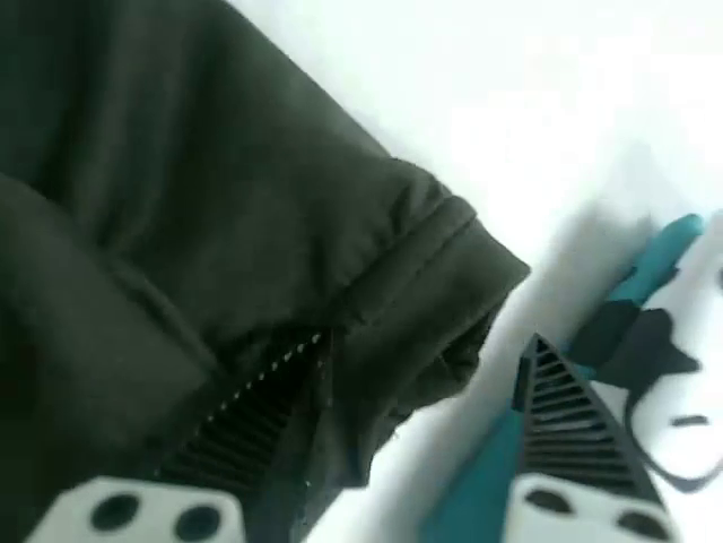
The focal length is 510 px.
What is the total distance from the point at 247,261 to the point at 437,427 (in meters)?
0.072

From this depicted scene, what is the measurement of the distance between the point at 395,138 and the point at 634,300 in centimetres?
7.7

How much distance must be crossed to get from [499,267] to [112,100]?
10.3cm

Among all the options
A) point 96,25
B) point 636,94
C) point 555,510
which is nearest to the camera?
point 555,510

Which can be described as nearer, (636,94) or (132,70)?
(132,70)

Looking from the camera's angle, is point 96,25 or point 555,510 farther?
point 96,25

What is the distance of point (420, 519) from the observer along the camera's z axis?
0.493 feet

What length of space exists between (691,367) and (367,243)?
81 millimetres

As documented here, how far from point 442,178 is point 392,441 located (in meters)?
0.075

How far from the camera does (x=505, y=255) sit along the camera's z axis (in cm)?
13.4

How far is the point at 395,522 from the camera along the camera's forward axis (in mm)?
149

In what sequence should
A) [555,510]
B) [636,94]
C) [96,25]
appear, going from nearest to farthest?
[555,510] < [96,25] < [636,94]

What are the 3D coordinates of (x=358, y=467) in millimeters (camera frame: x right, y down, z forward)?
(1, 54, 137)

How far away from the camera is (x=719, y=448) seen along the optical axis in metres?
0.120

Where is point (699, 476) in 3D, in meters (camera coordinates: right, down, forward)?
(0.080, 0.049, 0.119)

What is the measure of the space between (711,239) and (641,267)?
21mm

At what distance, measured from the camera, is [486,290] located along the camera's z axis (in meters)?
0.133

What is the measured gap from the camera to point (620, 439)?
0.089 meters

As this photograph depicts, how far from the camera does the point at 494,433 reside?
0.491ft

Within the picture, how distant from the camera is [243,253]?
13.0 cm

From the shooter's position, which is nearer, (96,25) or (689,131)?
(96,25)

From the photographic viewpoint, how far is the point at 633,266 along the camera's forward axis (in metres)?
0.149

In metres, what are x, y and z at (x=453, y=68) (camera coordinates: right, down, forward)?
(0.026, -0.052, 0.137)
